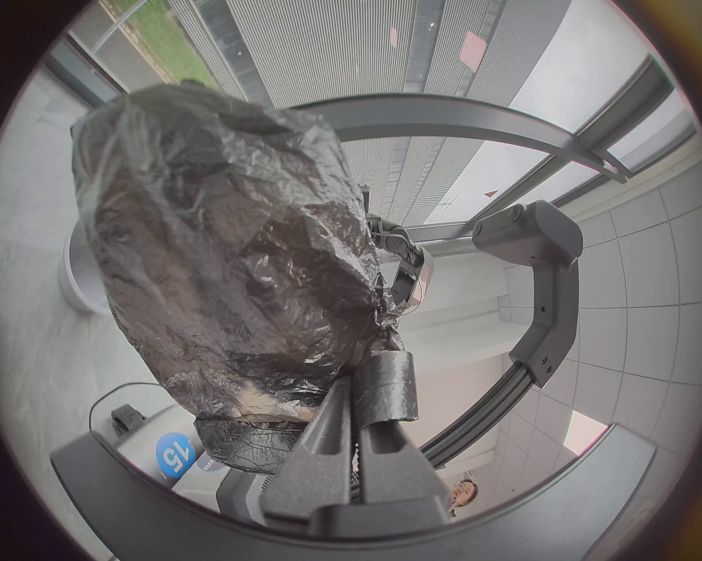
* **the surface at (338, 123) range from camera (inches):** 19
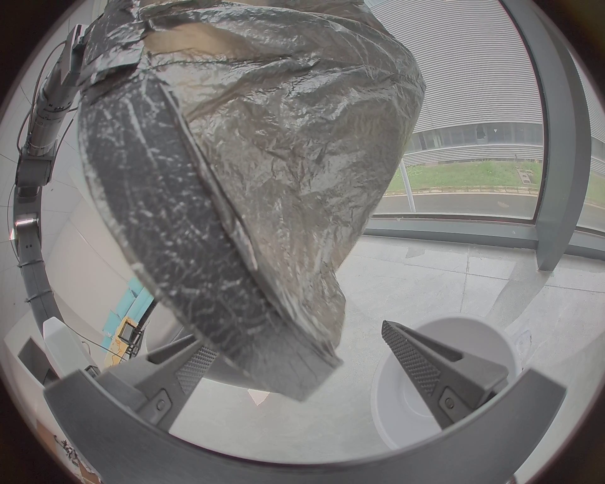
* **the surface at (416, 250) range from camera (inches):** 21
